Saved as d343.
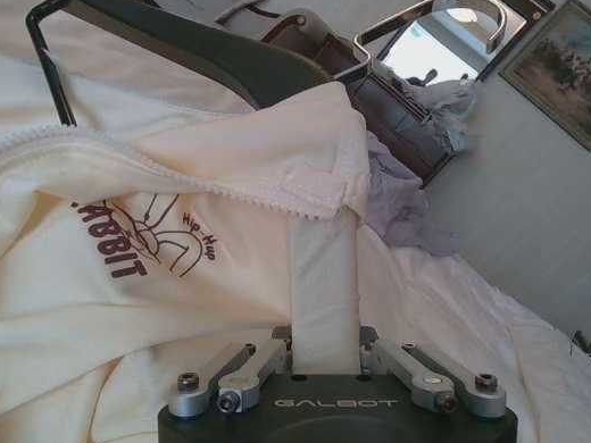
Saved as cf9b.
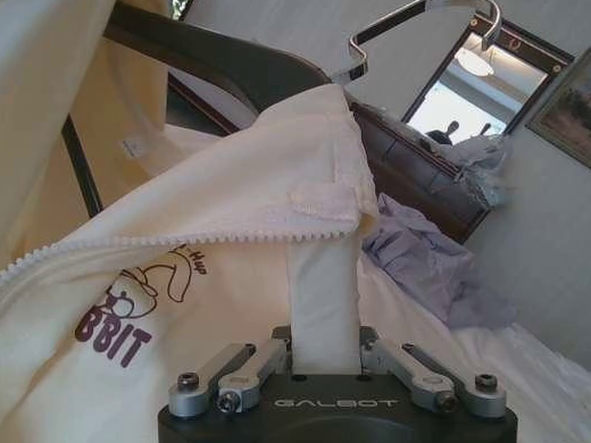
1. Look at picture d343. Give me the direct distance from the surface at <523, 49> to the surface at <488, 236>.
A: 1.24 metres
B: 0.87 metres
A: 1.24 metres
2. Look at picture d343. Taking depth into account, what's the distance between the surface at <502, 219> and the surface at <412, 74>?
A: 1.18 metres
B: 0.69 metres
A: 1.18 metres
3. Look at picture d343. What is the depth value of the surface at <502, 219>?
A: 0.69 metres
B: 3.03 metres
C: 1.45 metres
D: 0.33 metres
B: 3.03 metres
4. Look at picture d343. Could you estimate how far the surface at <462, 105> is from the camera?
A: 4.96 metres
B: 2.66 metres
B: 2.66 metres
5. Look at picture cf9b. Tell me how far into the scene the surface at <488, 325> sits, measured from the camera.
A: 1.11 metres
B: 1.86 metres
A: 1.11 metres
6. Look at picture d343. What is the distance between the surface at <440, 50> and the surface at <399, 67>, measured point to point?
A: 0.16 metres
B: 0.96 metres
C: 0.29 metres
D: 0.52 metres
C: 0.29 metres
